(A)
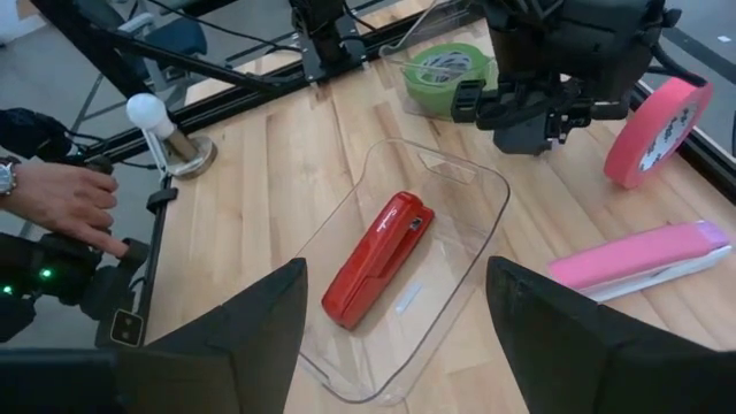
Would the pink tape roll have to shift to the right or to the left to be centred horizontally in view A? left
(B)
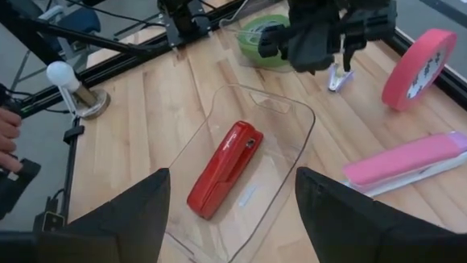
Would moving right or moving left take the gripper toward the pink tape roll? right
